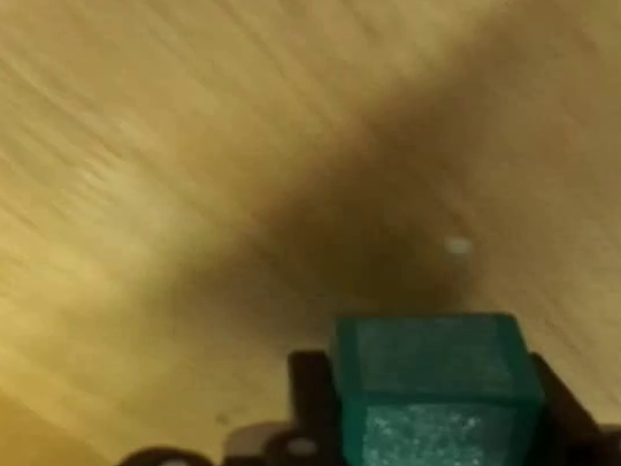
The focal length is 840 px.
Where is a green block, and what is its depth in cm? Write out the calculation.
Pixel: (436, 455)
Edges: (341, 417), (540, 414)
Size in pixels = √((540 − 341)² + (417 − 414)²) = 199 px
Real size ≈ 3.4 cm
Distance = focal length × real size ÷ size in pixels = 840 × 3.4 ÷ 199 = 14.4 cm
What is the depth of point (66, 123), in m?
0.161
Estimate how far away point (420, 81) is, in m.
0.150
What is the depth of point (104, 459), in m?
0.212
